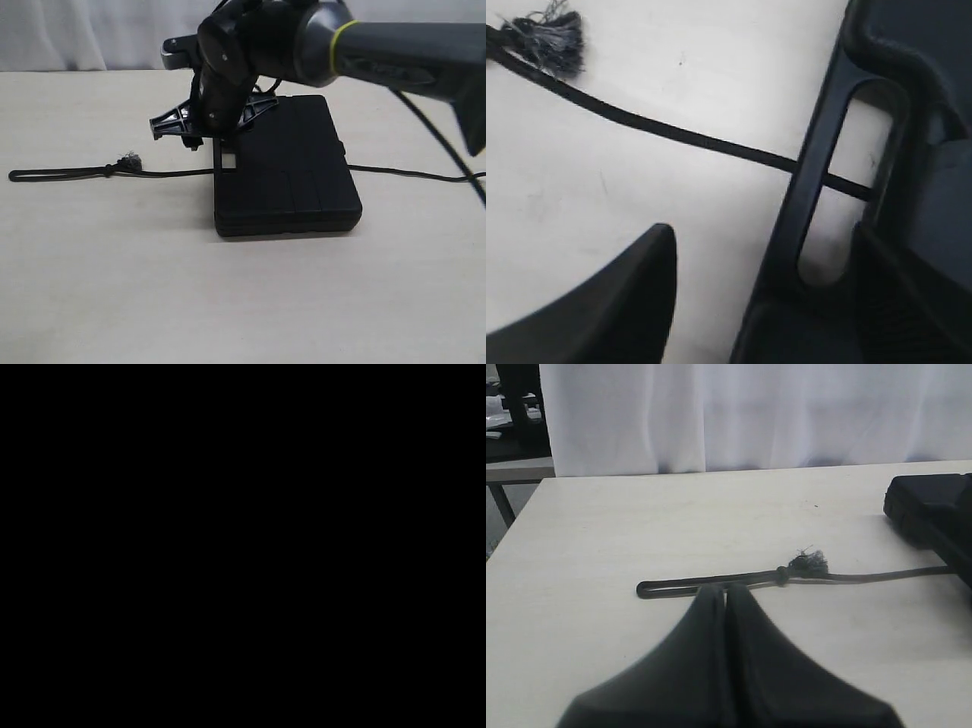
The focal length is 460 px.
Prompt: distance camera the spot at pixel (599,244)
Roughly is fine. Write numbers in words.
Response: nine inches

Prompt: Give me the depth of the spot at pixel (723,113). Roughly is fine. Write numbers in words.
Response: ten inches

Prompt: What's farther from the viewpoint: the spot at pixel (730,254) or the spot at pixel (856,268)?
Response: the spot at pixel (730,254)

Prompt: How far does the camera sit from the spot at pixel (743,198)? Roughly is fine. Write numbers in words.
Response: nine inches

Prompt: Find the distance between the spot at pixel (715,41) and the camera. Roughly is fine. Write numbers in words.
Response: ten inches

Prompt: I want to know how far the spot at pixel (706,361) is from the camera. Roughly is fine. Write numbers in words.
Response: nine inches

